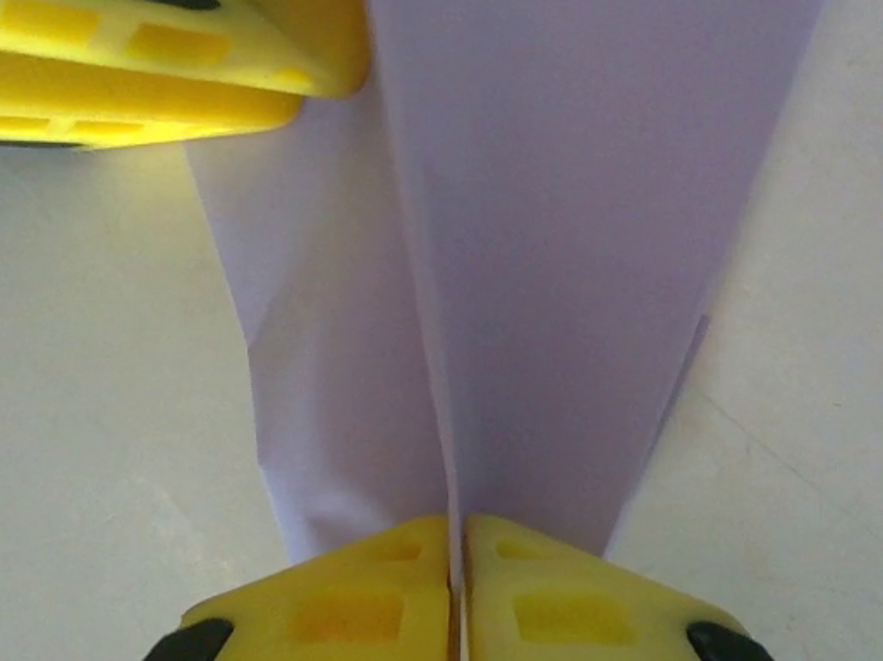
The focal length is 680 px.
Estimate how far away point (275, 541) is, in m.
0.10
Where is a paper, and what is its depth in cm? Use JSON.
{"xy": [588, 59], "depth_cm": 10.2}
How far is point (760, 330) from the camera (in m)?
0.10
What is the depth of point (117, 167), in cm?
11.6
